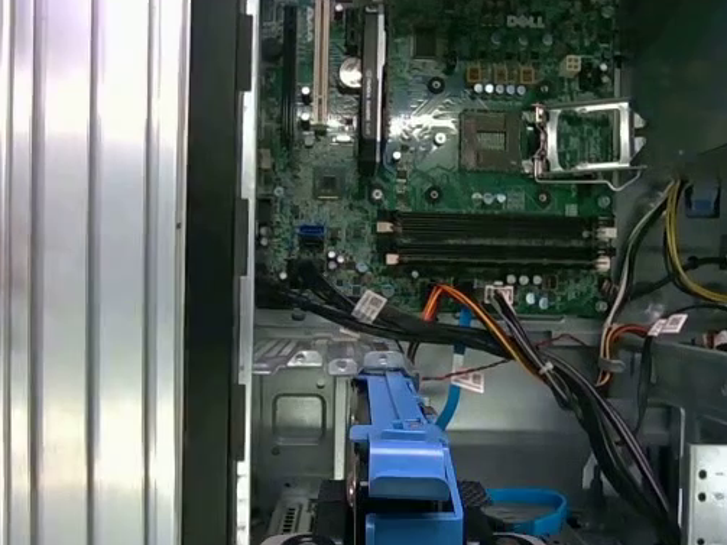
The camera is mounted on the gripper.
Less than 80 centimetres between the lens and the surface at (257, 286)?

Yep.

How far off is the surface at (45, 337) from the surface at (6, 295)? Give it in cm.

~4.0 centimetres

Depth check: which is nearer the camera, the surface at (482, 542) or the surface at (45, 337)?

The surface at (482, 542), I think.

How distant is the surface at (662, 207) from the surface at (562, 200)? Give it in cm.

Close to 6.6 centimetres.

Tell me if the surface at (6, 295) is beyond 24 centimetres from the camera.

Yep.

